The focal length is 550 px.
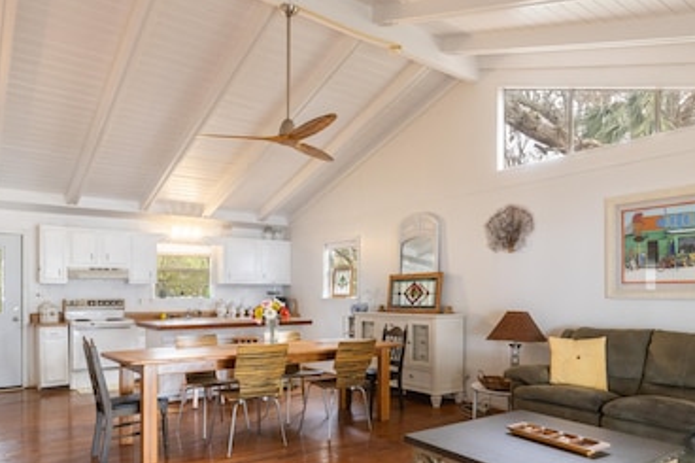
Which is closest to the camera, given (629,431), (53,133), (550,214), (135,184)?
(629,431)

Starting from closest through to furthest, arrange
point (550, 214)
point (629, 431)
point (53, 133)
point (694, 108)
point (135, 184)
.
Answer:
point (629, 431)
point (694, 108)
point (550, 214)
point (53, 133)
point (135, 184)

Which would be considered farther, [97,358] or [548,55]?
[548,55]

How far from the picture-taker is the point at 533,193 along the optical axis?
17.8ft

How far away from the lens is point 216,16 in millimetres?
5007

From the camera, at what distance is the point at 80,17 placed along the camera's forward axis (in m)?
4.84

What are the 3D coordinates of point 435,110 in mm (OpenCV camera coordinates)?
(1046, -1376, 6593)

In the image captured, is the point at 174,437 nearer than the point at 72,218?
Yes

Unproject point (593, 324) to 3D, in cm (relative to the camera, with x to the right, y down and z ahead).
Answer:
(223, 84, 479)

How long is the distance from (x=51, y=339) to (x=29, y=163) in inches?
83.9

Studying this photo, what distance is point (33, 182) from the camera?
727cm

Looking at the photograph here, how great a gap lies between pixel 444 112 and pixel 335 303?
3150 millimetres

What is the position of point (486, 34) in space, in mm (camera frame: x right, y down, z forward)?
(1248, -1713, 5061)

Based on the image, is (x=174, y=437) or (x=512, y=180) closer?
(x=174, y=437)

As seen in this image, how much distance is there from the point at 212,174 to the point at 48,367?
10.4ft

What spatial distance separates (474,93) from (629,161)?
1.95 meters

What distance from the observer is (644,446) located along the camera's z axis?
2.68 metres

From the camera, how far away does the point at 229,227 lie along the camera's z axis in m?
8.99

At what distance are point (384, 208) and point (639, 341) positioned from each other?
147 inches

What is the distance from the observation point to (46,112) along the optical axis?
19.5 feet

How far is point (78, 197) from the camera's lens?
24.4 feet

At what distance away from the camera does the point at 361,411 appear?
5.63 m

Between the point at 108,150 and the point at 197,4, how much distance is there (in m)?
2.61
